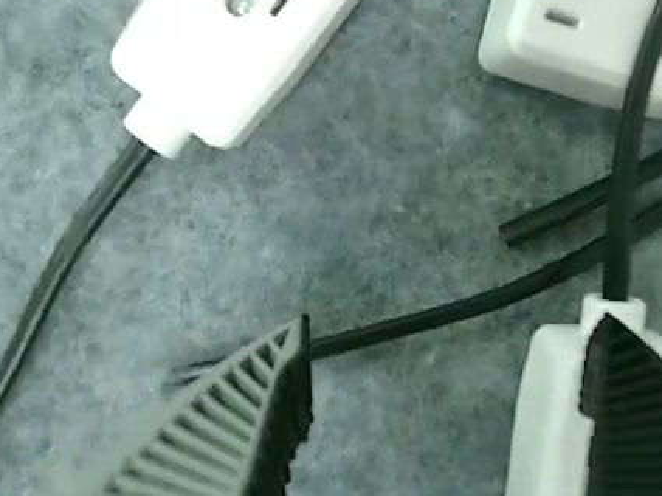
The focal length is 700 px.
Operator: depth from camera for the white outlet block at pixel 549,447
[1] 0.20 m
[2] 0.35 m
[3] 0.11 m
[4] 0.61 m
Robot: 3
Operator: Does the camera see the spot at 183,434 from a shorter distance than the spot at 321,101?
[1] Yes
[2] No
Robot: 1
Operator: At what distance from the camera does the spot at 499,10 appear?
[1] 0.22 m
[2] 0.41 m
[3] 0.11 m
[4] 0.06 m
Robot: 3
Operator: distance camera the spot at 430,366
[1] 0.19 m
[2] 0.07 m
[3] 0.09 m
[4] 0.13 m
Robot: 4
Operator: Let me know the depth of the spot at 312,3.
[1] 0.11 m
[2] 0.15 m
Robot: 1
